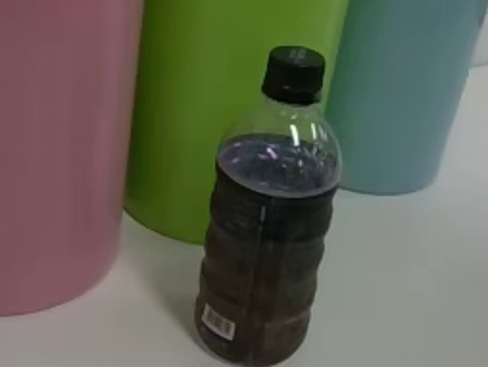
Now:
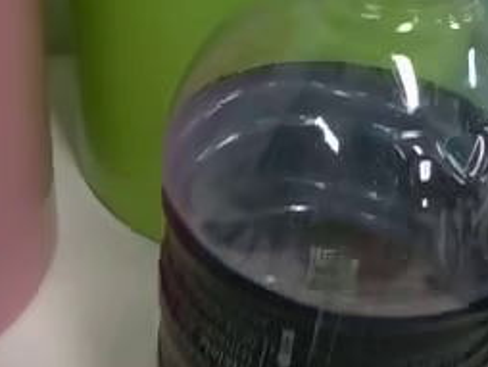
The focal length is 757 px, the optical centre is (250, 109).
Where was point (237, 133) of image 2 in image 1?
[246, 149]
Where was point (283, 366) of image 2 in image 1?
[261, 220]
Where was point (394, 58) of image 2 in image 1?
[291, 127]
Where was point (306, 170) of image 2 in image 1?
[267, 158]
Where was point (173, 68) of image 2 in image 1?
[188, 143]
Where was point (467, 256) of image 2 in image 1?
[313, 181]
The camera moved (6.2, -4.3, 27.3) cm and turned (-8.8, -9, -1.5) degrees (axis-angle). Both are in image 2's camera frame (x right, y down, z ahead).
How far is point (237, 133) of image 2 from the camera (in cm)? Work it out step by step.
Same point in image 1: (246, 149)
Lens distortion: small
With the camera's turn undone = (246, 149) rotated by (8.8, 9, 1.5) degrees = (367, 33)
Parallax in x = 367 - 237 = 130 px
Pixels from centre = 367 - 250 = 117 px
Depth = (focal length · move right - pixels from centre · move ahead) / parallax = (757 · 6.2 - 117 · 27.3) / 130 = (4693.4 - 3194.1) / 130 = 1499.3 / 130 = 11.5 cm
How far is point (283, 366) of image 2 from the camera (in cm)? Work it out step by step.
Same point in image 1: (261, 220)
Lens distortion: small
With the camera's turn undone = (261, 220) rotated by (8.8, 9, 1.5) degrees = (379, 105)
Parallax in y = 105 - 366 = -261 px
Pixels from centre = 105 - 109 = -4 px
Depth = (focal length · move down - pixels from centre · move ahead) / parallax = (757 · (-4.3) - (-4) · 27.3) / (-261) = (-3255.1 - (-109.2)) / (-261) = -3145.9 / (-261) = 12.1 cm
